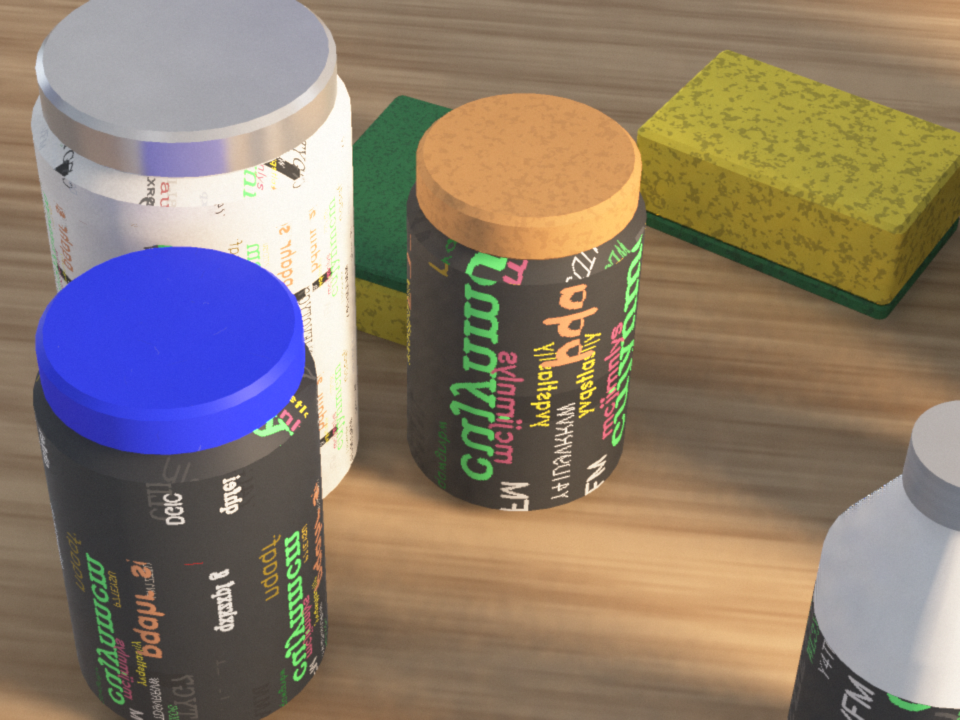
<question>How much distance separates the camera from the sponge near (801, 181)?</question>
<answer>approximately 0.68 metres</answer>
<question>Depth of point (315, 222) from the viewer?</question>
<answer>approximately 0.54 metres</answer>
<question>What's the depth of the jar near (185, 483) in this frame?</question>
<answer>approximately 0.47 metres</answer>
